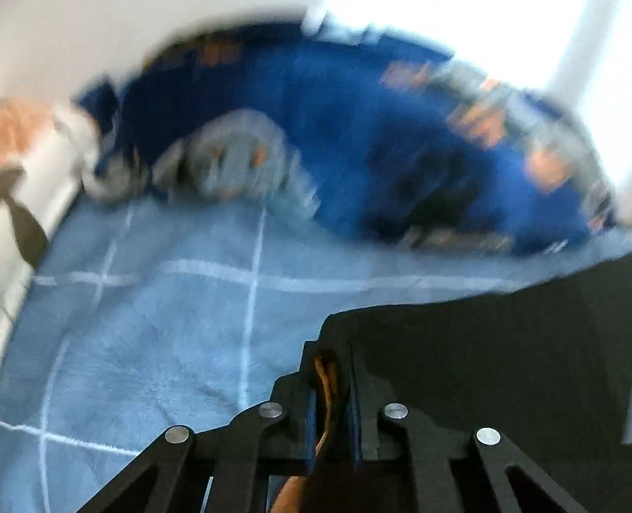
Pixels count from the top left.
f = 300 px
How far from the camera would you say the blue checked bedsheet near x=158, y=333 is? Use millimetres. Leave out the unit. 165
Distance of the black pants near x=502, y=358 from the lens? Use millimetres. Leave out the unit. 175
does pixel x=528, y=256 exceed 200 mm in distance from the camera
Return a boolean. True
